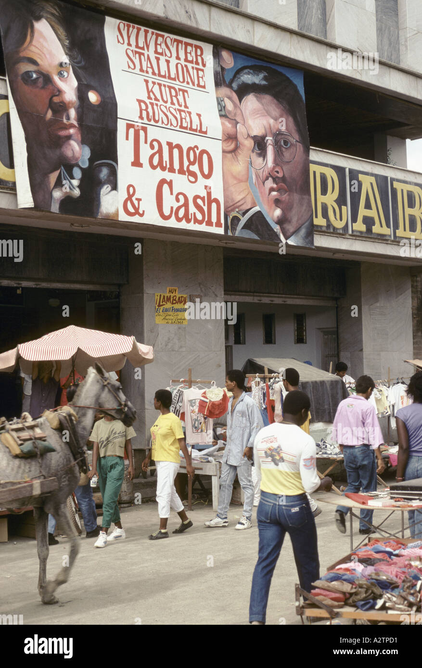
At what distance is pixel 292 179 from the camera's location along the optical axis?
602 inches

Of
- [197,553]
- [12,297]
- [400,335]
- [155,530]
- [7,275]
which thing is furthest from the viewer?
[400,335]

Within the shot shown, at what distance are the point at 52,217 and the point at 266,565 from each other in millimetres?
7801

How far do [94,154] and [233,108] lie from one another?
11.8 ft

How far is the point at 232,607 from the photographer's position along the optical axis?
6703 mm

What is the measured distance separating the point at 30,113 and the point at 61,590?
7070mm

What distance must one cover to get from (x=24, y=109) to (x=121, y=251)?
4.24 metres

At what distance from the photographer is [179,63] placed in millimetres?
13297

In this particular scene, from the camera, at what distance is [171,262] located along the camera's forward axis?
14.9m

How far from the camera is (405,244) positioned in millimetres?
18672

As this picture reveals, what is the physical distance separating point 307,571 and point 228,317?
1230 centimetres

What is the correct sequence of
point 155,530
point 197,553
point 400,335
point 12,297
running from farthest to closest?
point 400,335 > point 12,297 > point 155,530 > point 197,553

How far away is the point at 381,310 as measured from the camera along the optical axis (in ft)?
65.8

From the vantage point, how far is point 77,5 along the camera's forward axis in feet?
39.3

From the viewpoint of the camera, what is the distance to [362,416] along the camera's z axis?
9.42 metres

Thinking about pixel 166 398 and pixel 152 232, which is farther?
pixel 152 232

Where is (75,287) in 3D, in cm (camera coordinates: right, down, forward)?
(-265, -91, 1419)

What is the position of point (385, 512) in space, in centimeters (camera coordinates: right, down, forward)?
(278, 284, 1159)

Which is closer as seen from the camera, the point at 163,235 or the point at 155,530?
the point at 155,530

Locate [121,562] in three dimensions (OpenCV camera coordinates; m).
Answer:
(-1.07, 2.75, 8.72)

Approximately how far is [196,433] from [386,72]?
10.5 metres

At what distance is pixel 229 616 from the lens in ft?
21.0

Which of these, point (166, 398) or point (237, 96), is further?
point (237, 96)
